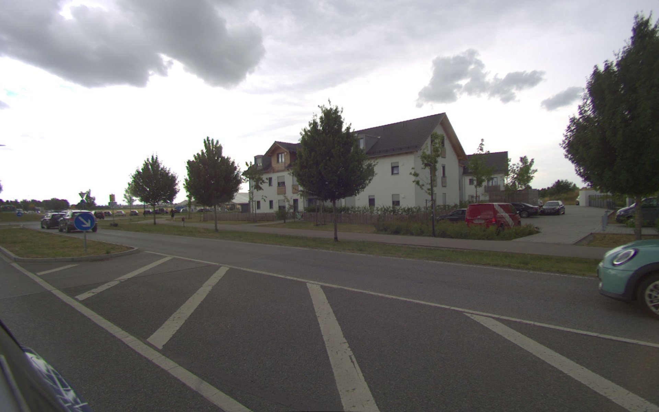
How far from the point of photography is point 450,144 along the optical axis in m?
36.1

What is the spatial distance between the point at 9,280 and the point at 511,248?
1647cm

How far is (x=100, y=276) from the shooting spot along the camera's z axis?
776 centimetres

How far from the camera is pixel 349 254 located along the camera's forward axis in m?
10.9

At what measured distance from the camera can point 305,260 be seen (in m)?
9.85

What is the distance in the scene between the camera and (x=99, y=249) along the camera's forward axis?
12.5 meters

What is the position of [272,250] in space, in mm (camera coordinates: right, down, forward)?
(-1902, 1599, 12414)

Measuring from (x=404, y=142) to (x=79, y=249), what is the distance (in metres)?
26.3

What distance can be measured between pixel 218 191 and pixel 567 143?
2088 cm

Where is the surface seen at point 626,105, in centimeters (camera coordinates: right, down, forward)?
(795, -255, 900)

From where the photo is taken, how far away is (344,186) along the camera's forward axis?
17520 mm

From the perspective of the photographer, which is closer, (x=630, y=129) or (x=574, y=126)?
(x=630, y=129)

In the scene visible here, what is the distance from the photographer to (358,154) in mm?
17184

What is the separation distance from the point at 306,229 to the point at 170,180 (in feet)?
52.4

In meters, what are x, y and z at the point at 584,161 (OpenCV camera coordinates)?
(7.83, -1.27, 10.32)

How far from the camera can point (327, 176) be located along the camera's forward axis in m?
16.0

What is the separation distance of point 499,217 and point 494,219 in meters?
0.65

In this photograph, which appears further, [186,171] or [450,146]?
[450,146]

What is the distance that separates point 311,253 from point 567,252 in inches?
404

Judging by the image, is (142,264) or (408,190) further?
(408,190)

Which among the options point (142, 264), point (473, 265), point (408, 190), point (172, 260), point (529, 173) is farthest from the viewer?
point (529, 173)

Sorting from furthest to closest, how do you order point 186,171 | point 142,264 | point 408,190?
point 408,190, point 186,171, point 142,264

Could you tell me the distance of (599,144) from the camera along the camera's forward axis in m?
9.64
